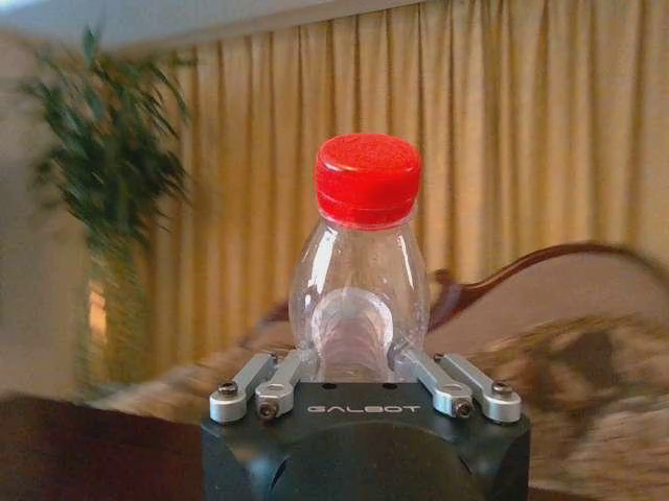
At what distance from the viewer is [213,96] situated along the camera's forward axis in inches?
100.63

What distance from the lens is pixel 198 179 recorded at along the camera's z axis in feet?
8.53

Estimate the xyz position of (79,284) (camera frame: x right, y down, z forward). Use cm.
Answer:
(-163.8, 20.3, 265.8)

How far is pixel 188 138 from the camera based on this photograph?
261.6 centimetres

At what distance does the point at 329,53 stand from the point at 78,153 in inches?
55.38

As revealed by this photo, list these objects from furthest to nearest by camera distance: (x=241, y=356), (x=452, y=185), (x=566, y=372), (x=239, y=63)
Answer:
(x=239, y=63)
(x=452, y=185)
(x=241, y=356)
(x=566, y=372)

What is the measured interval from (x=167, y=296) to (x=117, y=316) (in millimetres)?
558

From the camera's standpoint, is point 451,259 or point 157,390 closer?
point 157,390

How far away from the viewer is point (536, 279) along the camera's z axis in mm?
1475

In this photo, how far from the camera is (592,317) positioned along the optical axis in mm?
1221

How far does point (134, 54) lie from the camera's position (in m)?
2.62

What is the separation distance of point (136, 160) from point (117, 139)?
145 millimetres

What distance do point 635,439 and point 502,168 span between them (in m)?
1.44

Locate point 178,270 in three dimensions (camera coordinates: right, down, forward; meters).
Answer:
(-0.989, 0.113, 2.659)

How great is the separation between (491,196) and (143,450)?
190.4 centimetres

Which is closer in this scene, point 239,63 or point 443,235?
point 443,235

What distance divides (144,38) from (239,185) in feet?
3.35

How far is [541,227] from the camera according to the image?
2.01 metres

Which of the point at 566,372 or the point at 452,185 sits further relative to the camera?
the point at 452,185

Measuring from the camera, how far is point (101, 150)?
6.210 feet

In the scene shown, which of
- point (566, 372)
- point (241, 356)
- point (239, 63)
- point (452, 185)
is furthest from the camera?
point (239, 63)

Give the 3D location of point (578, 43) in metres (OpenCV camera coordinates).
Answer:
(1.178, -1.000, 1.921)

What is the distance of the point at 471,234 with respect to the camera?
2.02m
